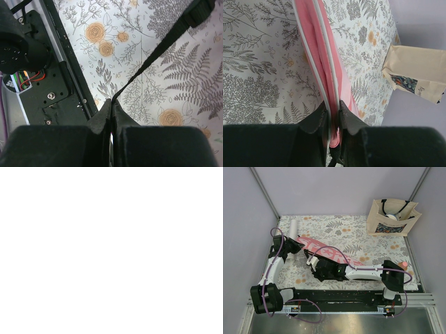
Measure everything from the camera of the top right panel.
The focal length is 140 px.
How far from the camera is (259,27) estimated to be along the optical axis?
0.694 feet

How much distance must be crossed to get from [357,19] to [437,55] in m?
0.389

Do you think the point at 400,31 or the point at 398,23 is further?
the point at 400,31

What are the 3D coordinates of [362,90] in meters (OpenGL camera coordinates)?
(0.111, -0.021, -0.542)

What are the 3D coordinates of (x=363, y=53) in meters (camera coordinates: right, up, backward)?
(0.101, 0.112, -0.479)

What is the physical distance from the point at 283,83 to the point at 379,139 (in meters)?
0.261

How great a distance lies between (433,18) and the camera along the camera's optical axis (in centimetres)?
55.1

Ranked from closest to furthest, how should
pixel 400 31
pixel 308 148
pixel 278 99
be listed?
pixel 308 148
pixel 278 99
pixel 400 31

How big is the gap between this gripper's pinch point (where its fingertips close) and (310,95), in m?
0.191

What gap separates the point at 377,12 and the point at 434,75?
33.4cm

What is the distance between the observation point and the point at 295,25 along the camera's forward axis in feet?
0.847

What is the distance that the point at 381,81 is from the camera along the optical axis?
681 mm

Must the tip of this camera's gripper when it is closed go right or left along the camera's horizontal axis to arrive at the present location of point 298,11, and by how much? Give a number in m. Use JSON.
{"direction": "left", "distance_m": 0.027}

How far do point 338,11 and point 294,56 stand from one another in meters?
0.168

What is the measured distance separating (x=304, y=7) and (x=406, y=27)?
71.1 centimetres

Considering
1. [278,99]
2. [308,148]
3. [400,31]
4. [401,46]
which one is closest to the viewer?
[308,148]

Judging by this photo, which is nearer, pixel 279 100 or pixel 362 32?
pixel 279 100

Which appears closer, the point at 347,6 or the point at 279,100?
the point at 279,100

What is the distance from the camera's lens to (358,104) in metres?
0.541

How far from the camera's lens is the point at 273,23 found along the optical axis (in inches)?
8.88

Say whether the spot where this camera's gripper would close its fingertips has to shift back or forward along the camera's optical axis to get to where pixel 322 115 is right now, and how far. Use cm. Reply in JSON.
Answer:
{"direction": "back", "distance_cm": 5.2}

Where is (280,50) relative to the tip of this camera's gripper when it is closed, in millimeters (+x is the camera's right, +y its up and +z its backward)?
(-97, 82, -97)

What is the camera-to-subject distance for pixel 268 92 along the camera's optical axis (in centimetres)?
24.7

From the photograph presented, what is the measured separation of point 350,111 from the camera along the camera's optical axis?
0.104 meters

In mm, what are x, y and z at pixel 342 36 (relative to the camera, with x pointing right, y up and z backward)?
(20, 132, -370)

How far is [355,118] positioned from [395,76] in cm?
68.0

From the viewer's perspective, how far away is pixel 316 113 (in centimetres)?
10.1
